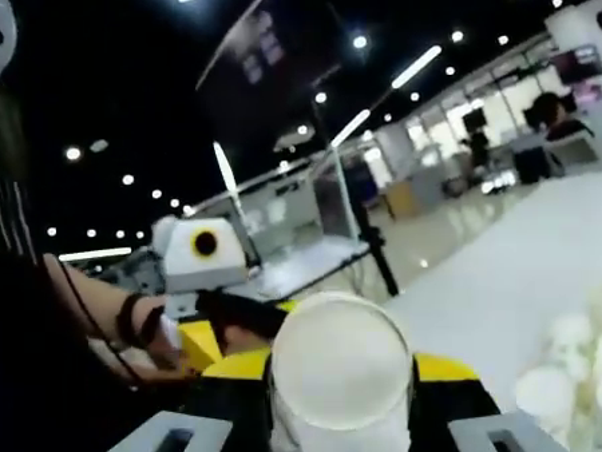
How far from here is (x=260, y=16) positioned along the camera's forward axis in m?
0.591

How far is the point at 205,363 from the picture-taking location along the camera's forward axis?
17.6cm

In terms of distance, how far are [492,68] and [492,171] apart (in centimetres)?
209.4

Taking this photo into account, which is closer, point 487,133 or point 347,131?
point 487,133

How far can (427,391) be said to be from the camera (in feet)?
0.234

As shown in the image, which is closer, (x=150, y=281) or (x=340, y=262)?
(x=340, y=262)

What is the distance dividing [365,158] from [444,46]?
8.895 ft

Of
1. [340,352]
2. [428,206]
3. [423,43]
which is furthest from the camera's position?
[428,206]

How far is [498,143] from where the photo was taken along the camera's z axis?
160.72 inches

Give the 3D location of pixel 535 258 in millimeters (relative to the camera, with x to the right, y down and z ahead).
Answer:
(480, 68, 437)

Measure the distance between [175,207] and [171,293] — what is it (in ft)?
19.882

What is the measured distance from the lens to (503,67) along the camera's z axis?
366.0cm

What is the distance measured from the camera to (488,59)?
3.847m

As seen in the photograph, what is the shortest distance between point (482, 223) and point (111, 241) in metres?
6.751

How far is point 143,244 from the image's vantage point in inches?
220.22

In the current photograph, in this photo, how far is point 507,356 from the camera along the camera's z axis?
0.271 metres

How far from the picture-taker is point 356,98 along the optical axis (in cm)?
483.3

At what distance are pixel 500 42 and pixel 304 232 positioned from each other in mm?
5362

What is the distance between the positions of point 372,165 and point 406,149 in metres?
0.752

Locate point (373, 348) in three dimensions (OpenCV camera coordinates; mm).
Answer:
(26, 46, 97)

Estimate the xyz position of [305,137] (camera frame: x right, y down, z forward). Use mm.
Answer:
(70, -1835, 5684)

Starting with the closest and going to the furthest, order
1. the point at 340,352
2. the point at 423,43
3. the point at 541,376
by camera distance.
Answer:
the point at 340,352
the point at 541,376
the point at 423,43
